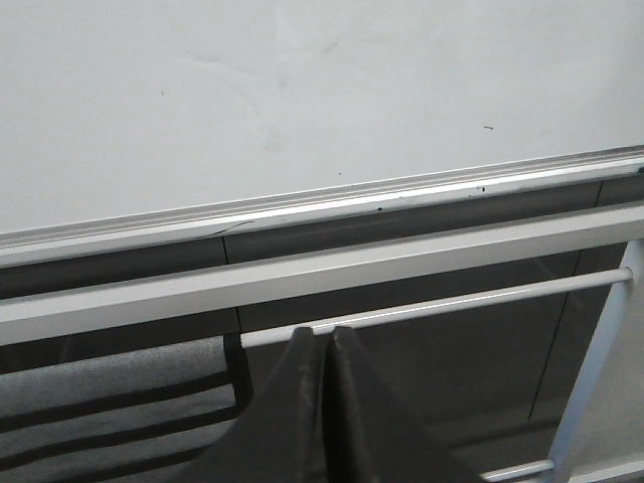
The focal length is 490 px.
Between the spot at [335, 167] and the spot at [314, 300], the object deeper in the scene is the spot at [314, 300].
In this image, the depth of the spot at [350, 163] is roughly 27 centimeters.
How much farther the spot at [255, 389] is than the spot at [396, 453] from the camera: 31 centimeters.
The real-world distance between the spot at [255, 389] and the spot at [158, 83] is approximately 25 centimeters.
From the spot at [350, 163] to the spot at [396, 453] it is 21 centimeters.
